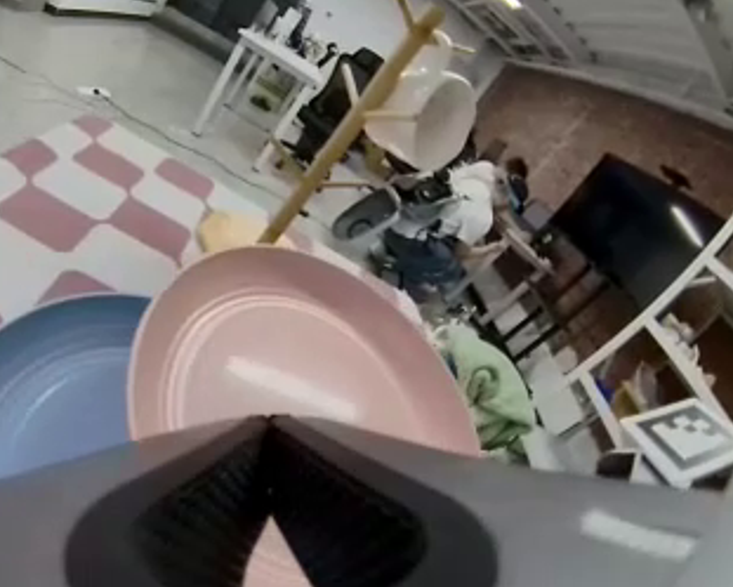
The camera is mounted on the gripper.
> The blue plate — depth (centimeters)? Digits only.
13.7
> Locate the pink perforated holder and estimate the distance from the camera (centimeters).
not visible
> the point at (45, 189) further from lens than the point at (467, 368)
no
> What depth does the camera see the pink plate @ (288, 354) at (centimeters)? Digits only.
27.0
